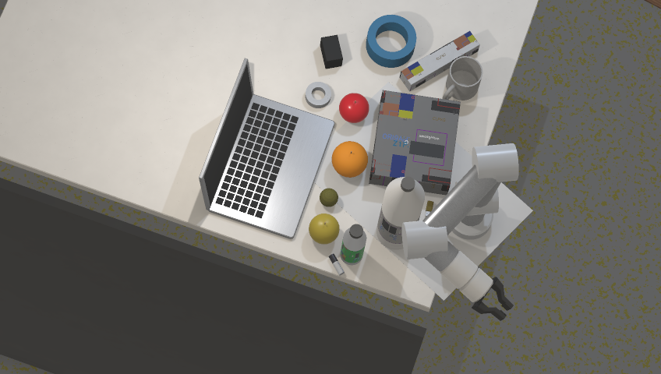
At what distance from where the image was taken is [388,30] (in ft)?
17.518

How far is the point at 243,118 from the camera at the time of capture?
5215 mm

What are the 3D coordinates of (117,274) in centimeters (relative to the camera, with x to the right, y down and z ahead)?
(-45.4, 18.7, 483.5)

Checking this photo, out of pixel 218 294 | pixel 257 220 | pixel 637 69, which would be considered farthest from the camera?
pixel 637 69

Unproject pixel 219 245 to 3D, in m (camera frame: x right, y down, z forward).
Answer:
(-0.291, 0.152, 5.939)

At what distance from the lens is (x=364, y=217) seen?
16.961ft

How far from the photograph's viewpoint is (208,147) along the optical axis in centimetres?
520.8

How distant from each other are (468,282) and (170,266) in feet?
2.055

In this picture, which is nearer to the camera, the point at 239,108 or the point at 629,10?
the point at 239,108

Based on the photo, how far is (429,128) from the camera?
5.190 m

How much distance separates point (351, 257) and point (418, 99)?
0.414 metres

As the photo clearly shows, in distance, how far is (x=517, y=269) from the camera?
5.965m

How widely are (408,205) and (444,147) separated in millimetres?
308

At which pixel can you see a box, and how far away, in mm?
[415, 140], 5178 mm

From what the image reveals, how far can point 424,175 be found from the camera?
5.149 m

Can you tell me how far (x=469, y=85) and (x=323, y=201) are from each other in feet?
1.515

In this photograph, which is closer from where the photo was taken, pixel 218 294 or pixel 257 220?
pixel 218 294

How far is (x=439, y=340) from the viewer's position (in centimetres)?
588.3
